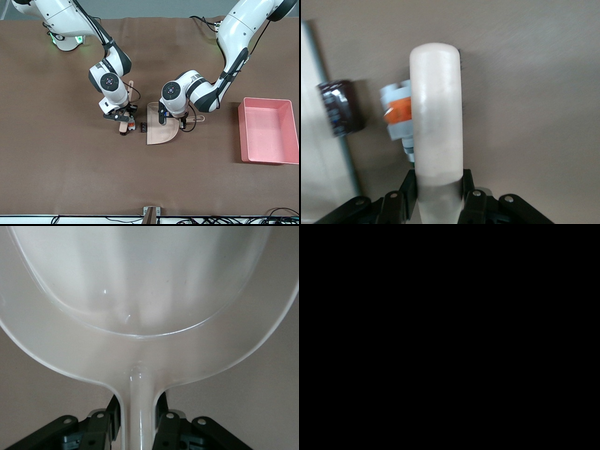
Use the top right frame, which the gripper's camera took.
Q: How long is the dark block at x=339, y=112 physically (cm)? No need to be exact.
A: My estimate is 5 cm.
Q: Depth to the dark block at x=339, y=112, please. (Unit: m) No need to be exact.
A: The camera is 0.17 m from the dark block at x=339, y=112.
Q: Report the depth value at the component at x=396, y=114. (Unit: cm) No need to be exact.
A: I'd say 16 cm.
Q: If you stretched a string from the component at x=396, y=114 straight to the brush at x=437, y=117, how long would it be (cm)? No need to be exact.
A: About 4 cm.
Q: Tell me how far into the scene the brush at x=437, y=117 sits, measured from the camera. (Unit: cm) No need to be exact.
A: About 13 cm.
